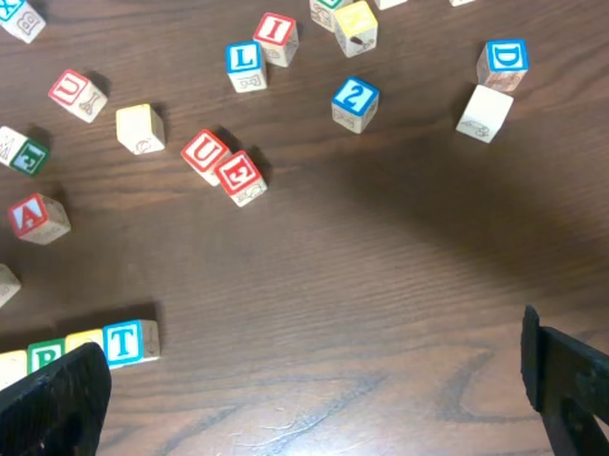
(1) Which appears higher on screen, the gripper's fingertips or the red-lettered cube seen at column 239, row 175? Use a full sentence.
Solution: In the image, the red-lettered cube seen at column 239, row 175 appears higher than the gripper's fingertips.
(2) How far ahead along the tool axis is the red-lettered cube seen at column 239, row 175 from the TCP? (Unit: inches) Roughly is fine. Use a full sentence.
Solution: The forward offset of the red-lettered cube seen at column 239, row 175 from the gripper's fingertips along the approach axis is 10 inches.
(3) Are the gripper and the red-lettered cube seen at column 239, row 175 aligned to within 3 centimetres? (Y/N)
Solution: N.
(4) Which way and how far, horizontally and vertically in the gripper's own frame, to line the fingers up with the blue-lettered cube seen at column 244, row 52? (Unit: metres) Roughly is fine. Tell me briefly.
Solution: It's 0.06 metres to the left and 0.06 metres up.
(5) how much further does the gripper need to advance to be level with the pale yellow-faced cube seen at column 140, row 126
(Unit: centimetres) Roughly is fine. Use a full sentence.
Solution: Projected onto the approach axis, the distance from the fingertips to the pale yellow-faced cube seen at column 140, row 126 comes to 28 centimetres.
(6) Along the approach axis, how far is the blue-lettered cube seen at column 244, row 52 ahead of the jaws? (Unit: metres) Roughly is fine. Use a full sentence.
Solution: To be level with the blue-lettered cube seen at column 244, row 52, the gripper must still advance 0.32 metres.
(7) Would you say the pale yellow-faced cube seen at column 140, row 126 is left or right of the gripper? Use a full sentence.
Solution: Horizontally, the pale yellow-faced cube seen at column 140, row 126 is offset from the gripper to the left.
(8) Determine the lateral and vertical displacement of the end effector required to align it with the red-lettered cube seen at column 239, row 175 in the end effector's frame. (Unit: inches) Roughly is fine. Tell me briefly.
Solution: It's 2 inches to the left and 1 inch down.
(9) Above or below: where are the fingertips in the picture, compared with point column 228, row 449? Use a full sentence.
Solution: The fingertips appear above point column 228, row 449 in the picture.
